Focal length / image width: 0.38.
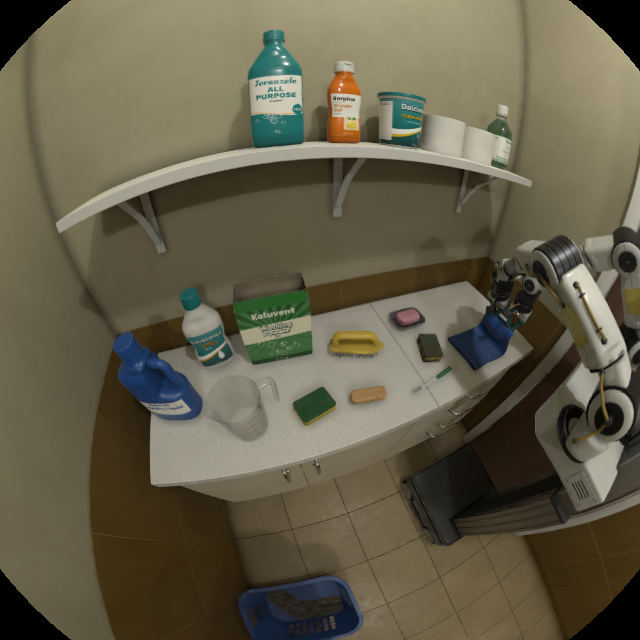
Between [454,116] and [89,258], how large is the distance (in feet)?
3.737

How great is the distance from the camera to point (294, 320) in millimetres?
621

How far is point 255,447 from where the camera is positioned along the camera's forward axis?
0.524 m

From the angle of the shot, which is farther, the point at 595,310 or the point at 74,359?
the point at 74,359

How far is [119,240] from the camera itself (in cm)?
45.9

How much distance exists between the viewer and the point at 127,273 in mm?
524

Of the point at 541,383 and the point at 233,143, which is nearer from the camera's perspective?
the point at 233,143

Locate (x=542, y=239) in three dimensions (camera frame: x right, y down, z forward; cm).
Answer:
(88.2, -31.9, 64.5)

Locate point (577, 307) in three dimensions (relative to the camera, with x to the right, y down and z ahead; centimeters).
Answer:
(39.9, -1.9, 22.6)

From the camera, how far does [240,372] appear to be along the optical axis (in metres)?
0.685

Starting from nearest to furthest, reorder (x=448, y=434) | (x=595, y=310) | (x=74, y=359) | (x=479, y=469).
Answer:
1. (x=595, y=310)
2. (x=74, y=359)
3. (x=479, y=469)
4. (x=448, y=434)

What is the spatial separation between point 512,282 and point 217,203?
830 millimetres

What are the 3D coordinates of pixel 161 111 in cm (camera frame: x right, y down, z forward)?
(-34.1, -44.8, 30.7)

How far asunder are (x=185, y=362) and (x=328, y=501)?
3.418 ft

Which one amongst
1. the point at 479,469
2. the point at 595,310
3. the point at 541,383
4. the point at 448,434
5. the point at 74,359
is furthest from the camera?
the point at 448,434

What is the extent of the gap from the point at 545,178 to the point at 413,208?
60.7 cm

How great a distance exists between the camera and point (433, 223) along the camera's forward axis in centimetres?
74.8

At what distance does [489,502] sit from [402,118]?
134.8 centimetres

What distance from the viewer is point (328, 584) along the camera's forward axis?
70.8cm

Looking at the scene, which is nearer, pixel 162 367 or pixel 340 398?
pixel 162 367

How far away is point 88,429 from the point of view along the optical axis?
36.6 cm

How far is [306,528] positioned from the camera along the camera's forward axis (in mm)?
958

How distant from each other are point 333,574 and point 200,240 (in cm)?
155.6
